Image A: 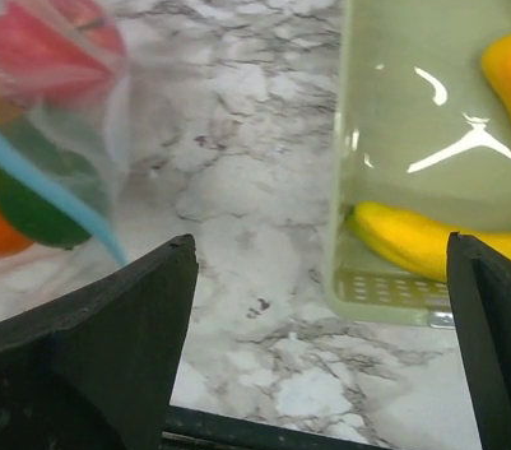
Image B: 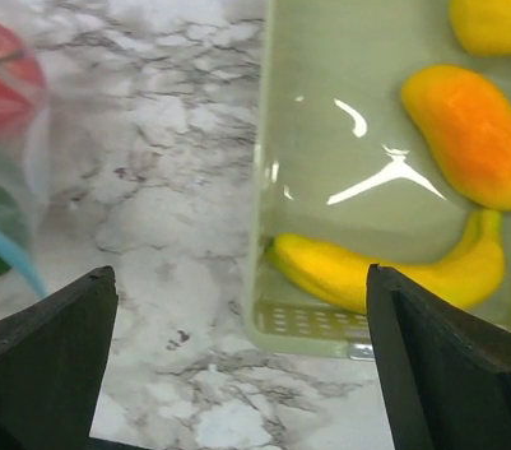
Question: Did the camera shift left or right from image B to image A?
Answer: Left.

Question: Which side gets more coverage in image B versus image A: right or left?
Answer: Right.

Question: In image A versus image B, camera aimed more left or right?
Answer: Left.

